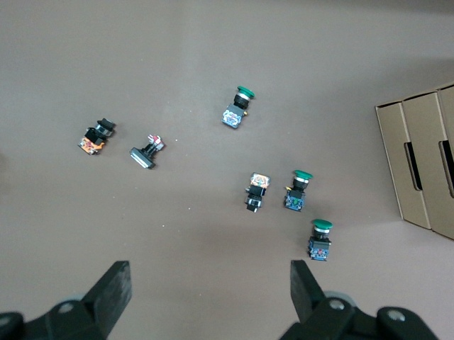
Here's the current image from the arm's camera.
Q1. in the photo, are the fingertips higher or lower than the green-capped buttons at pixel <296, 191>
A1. lower

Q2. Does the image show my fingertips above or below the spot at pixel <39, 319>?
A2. above

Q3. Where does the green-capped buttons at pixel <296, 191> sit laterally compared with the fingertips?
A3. 15.1 cm right

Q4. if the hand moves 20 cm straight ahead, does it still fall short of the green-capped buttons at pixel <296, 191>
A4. yes

